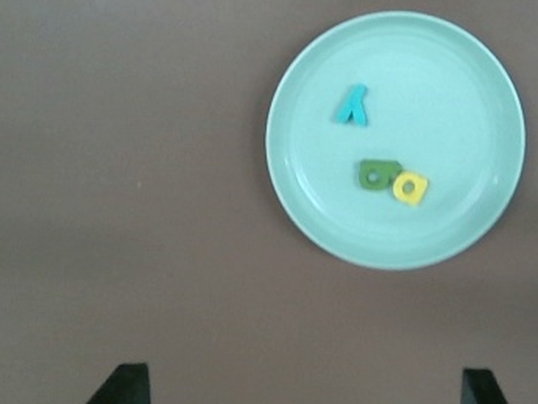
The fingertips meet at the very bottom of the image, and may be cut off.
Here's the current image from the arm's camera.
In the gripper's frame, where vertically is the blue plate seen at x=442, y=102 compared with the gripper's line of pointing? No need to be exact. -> You need 7 cm up.
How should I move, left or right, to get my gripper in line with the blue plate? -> Right.
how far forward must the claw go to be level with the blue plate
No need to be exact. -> It's 32 cm.
